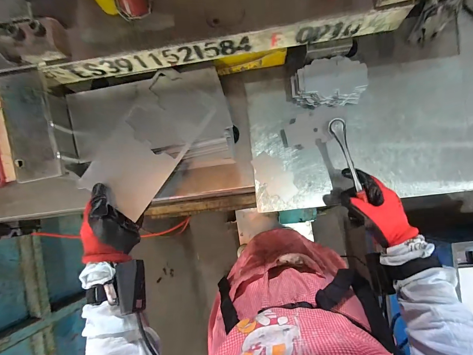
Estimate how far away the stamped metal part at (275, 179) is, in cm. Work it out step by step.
Edge pixels: (253, 157), (293, 197)
Real size ≈ 11.1 cm
Size in pixels = √((293 - 253)² + (197 - 157)²) = 57 px
Focal length ≈ 240 px
Depth = focal length × real size / size in pixels = 240 × 11.1 / 57 = 46.7 cm
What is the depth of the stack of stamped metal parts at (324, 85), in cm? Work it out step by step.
Edge pixels: (291, 84), (368, 79)
Real size ≈ 14.1 cm
Size in pixels = √((368 - 291)² + (84 - 79)²) = 77 px
Depth = focal length × real size / size in pixels = 240 × 14.1 / 77 = 43.9 cm
